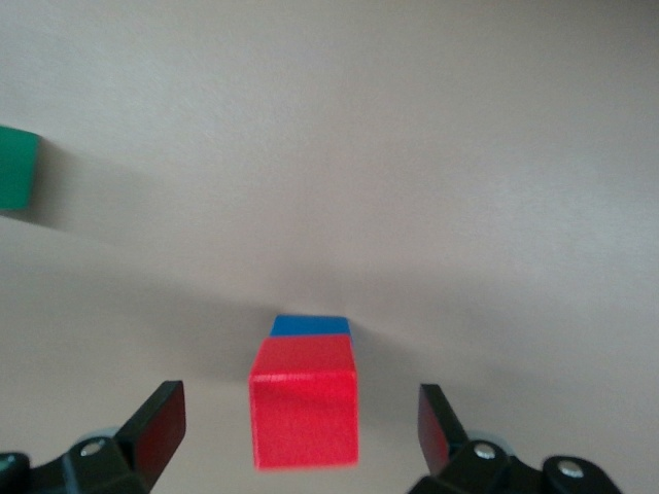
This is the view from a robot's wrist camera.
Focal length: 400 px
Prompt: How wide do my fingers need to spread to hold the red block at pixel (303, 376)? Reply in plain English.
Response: Measured across, the red block at pixel (303, 376) comes to 0.050 metres.

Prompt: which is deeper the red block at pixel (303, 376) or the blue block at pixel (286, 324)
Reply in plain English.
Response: Out of the red block at pixel (303, 376) and the blue block at pixel (286, 324), the one further from the camera is the blue block.

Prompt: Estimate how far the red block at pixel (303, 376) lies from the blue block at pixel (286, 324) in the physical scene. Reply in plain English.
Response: The actual distance between the blue block at pixel (286, 324) and the red block at pixel (303, 376) is close to 0.071 metres.

